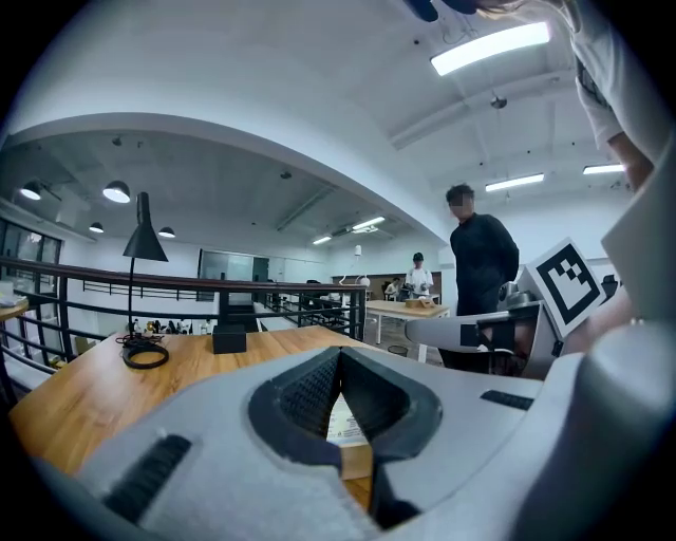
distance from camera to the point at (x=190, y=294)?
4.74 meters.

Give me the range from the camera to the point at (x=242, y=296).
6.43 meters.

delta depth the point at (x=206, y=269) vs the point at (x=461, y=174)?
2.84 meters.

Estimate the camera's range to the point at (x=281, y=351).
0.53 meters.

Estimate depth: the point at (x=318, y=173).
1.50 meters.

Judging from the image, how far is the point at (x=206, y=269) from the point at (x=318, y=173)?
6.78 meters.

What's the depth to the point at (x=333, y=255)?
7.06 meters.

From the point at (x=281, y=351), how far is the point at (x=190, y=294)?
6.87 meters.

